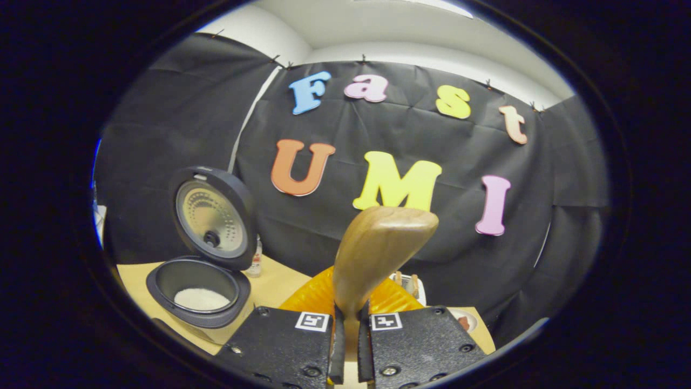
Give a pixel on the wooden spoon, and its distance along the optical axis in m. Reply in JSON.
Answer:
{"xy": [378, 254], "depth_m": 0.072}

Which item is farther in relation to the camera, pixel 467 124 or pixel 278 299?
pixel 467 124

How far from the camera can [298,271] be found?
2.408 ft

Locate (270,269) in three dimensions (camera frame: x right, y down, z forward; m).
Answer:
(-0.318, 0.338, 0.609)

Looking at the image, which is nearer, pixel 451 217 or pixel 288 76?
pixel 451 217

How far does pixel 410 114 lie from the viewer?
74.8 centimetres

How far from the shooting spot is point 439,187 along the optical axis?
26.96 inches

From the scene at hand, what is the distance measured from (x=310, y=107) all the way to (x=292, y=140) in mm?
248

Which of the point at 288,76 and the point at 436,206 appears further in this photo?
the point at 288,76

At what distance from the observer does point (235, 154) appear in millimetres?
793

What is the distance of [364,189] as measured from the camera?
2.445 feet

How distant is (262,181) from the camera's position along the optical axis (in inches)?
31.87

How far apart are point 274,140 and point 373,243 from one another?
935 millimetres

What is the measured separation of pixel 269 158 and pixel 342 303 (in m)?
0.887

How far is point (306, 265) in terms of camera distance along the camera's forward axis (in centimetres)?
73.1

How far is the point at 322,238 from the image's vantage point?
2.405ft

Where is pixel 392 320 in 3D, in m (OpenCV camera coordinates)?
(0.023, 0.070, 0.064)

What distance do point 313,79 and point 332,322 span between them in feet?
3.997
